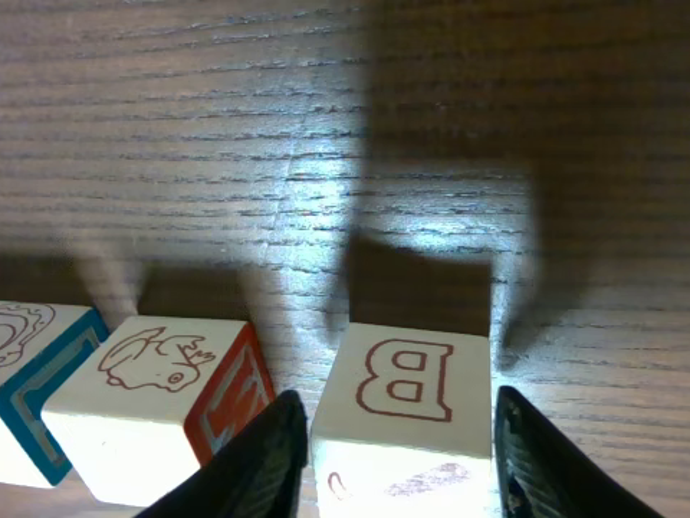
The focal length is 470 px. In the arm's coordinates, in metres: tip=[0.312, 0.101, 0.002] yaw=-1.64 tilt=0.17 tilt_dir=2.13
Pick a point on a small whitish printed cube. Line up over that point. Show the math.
Small whitish printed cube: pixel (10, 351)
Spot straight below the gripper: (390, 428)
Offset right in the image: about -0.082 m
Offset up in the image: about 0.011 m
Image right, in the arm's axes = (cos(yaw), sin(yaw)) = (cos(-1.64), sin(-1.64)) = (-0.069, -0.998)
Image up, in the arm's axes = (-sin(yaw), cos(yaw)) = (0.998, -0.069)
Move = offset right * image right + offset up * image up = -0.082 * (-0.069, -0.998) + 0.011 * (0.998, -0.069) = (0.017, 0.081) m
New position = tip + move = (0.312, 0.101) + (0.017, 0.081) = (0.329, 0.182) m
Distance to move = sqrt(0.017^2 + 0.081^2) = 0.083 m
Lined up already (within 0.02 m)? 0.083 >= 0.02, so no
